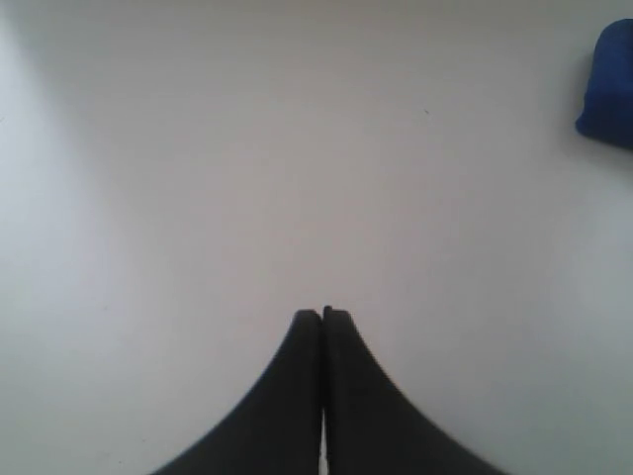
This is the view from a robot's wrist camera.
Right now, the blue towel seen at (608, 83) is 31.4 cm from the gripper tips.
